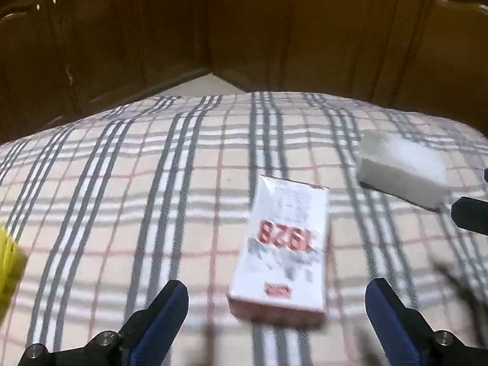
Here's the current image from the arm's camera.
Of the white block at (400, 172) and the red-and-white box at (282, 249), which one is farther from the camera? In this photo, of the red-and-white box at (282, 249) and the white block at (400, 172), the more distant one is the white block.
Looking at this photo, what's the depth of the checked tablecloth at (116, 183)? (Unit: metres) From the viewpoint of this photo, the checked tablecloth at (116, 183) is 0.209 m away.
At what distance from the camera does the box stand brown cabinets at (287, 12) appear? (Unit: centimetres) In camera coordinates, the box stand brown cabinets at (287, 12) has a depth of 78.1 cm.
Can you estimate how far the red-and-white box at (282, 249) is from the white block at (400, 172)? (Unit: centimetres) A straight line from the white block at (400, 172) to the red-and-white box at (282, 249) would be 11.6 cm long.
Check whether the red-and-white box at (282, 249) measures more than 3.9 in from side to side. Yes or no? No.
